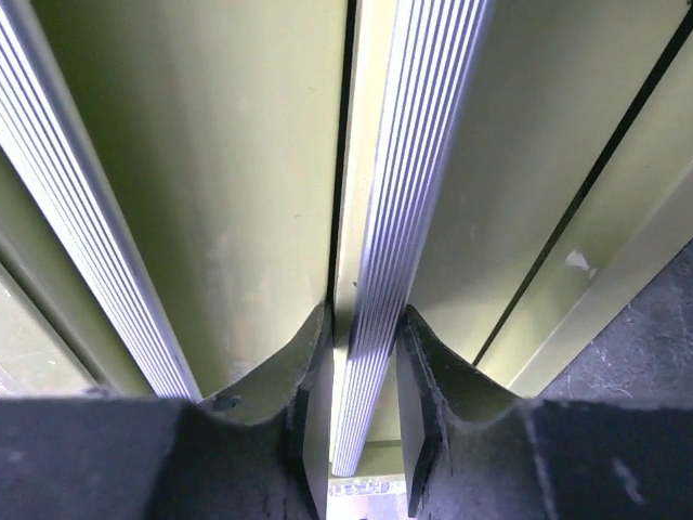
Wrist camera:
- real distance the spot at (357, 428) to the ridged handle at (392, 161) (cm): 12.4
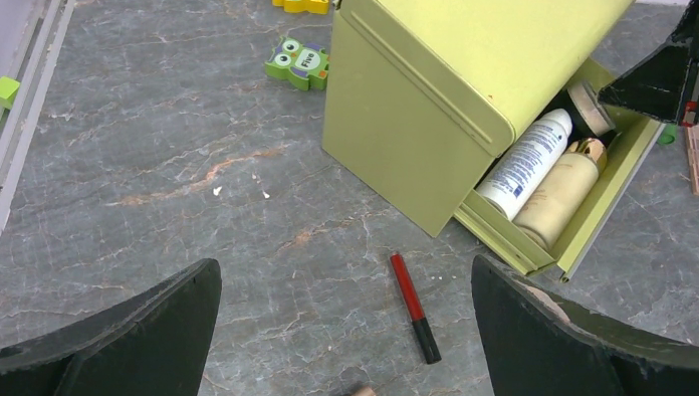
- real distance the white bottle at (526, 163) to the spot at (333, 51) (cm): 20.5
